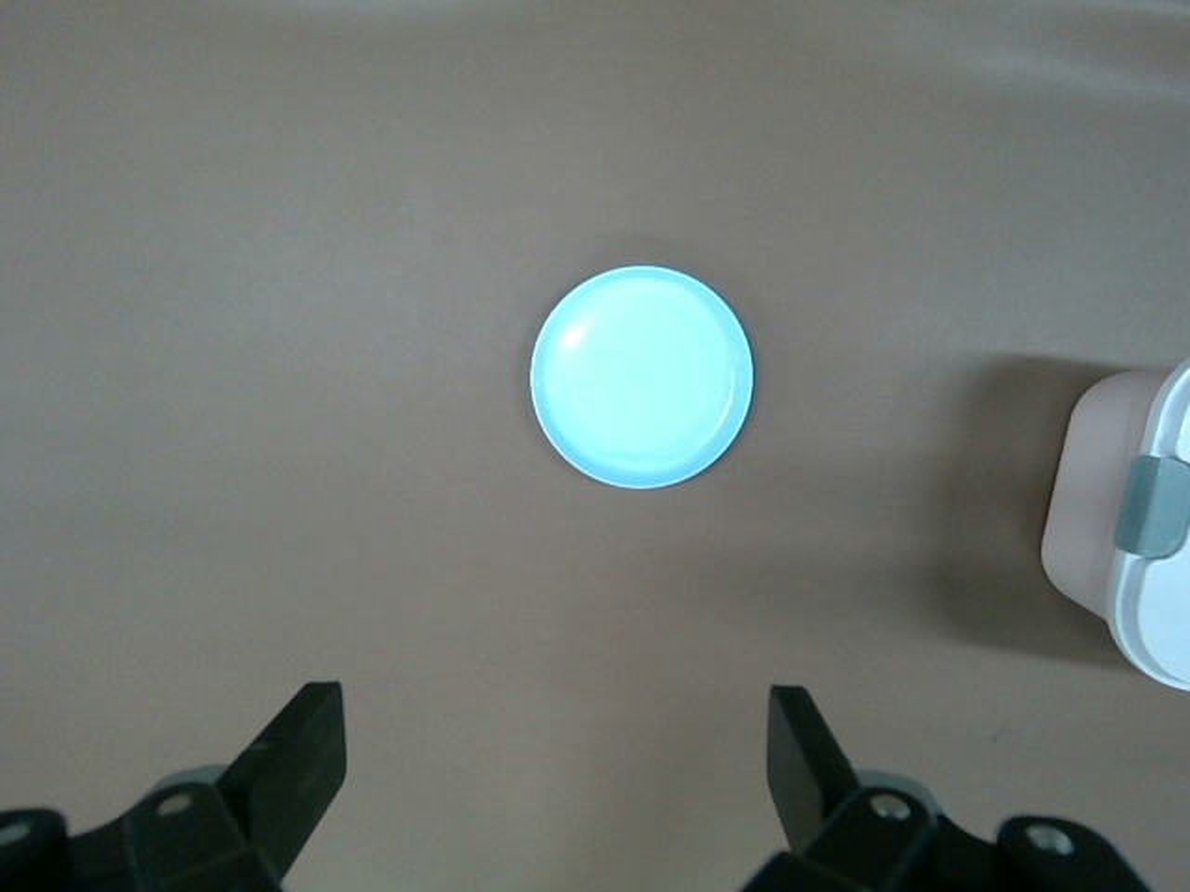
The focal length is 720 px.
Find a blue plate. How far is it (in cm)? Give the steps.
Position in the image: (642, 376)
Opposite edges: (563, 299), (721, 456)
Apparent size = √((721 - 563)² + (456 - 299)²) = 223 px
True size ≈ 18.8 cm
Distance from the camera = focal length × true size / apparent size = 720 × 18.8 / 223 = 60.7 cm
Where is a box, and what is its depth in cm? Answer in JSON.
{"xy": [1133, 558], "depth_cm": 47.2}
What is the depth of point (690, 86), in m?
0.60
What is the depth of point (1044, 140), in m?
0.59
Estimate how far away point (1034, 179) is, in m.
0.59
